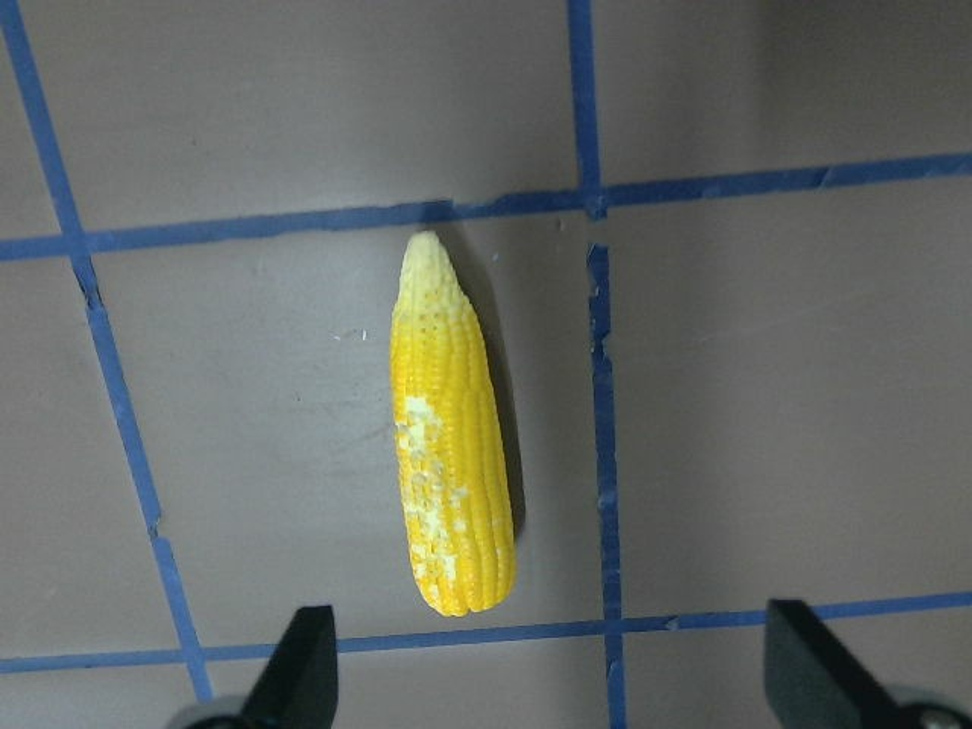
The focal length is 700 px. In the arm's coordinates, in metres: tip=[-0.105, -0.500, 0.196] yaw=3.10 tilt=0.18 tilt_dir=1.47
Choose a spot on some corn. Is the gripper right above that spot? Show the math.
Corn: pixel (457, 512)
Where the gripper would land: (520, 373)
Offset right in the picture ≈ -0.031 m
Offset up in the picture ≈ -0.050 m
Picture right, in the arm's axes = (cos(yaw), sin(yaw)) = (cos(3.10), sin(3.10)) = (-0.999, 0.042)
Picture up, in the arm's axes = (-sin(yaw), cos(yaw)) = (-0.042, -0.999)
Move = offset right × picture right + offset up × picture up = -0.031 × (-0.999, 0.042) + (-0.050) × (-0.042, -0.999) = (0.033, 0.049) m
Goal = tip + move = (-0.105, -0.500) + (0.033, 0.049) = (-0.072, -0.451) m
Distance to move = √(0.033² + 0.049²) = 0.059 m
Lined up (within 0.02 m)? 0.059 ≥ 0.02, so no
